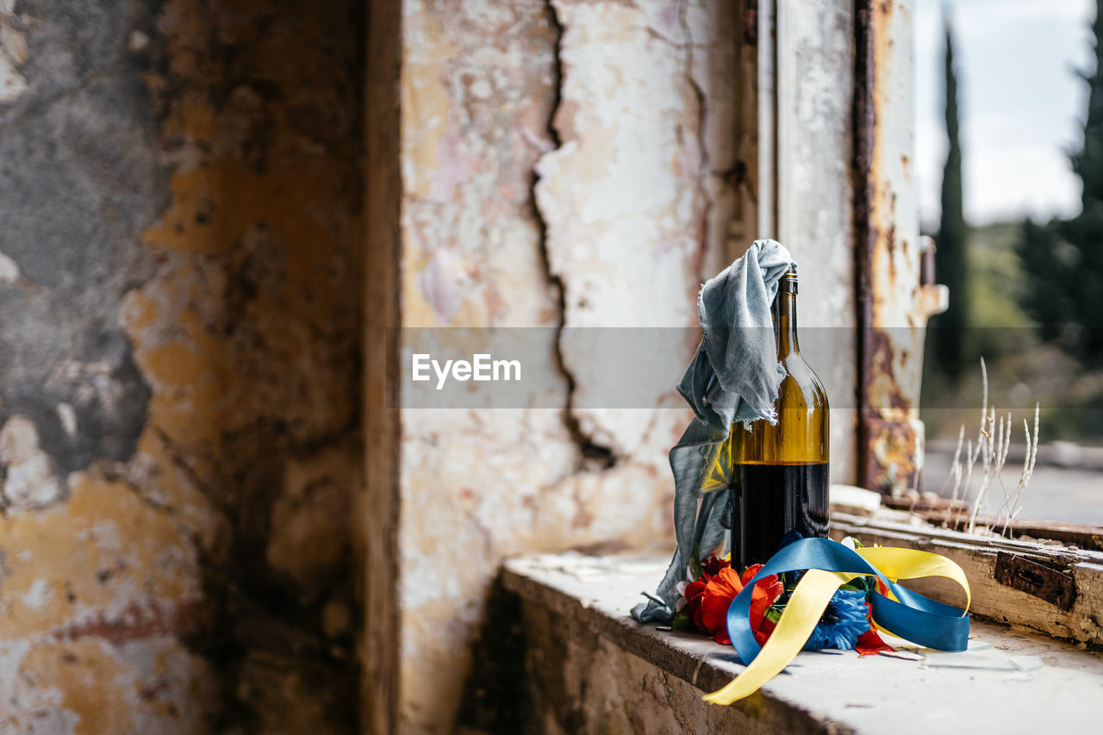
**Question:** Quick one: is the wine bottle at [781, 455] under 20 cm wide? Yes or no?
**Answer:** Yes.

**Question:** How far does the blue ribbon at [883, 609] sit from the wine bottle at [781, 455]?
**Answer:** Roughly 15.8 cm.

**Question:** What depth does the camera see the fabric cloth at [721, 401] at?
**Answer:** Roughly 88.0 cm.

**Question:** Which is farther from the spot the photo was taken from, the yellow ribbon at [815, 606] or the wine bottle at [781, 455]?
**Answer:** The wine bottle.

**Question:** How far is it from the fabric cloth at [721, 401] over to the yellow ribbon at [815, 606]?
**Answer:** Roughly 20.0 cm.

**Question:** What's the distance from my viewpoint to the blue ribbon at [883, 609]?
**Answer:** Roughly 82.9 cm.

